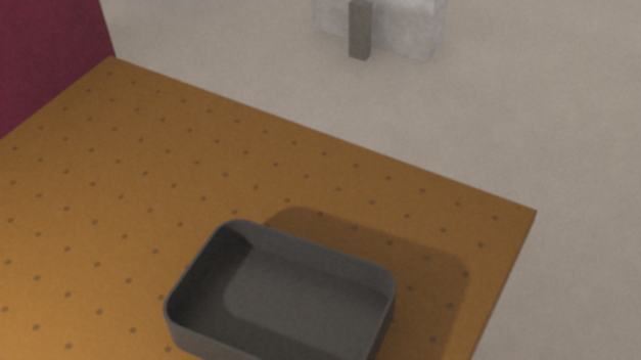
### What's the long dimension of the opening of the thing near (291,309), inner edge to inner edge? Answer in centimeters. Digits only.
22.6

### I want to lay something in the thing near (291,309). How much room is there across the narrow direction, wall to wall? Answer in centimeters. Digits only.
15.7

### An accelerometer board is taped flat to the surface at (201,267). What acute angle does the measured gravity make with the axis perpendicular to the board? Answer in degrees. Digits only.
90

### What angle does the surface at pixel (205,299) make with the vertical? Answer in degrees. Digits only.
90

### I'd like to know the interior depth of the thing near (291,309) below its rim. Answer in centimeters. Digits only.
4.6

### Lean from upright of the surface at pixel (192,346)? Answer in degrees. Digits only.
0

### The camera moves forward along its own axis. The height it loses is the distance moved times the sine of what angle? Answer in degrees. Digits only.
46

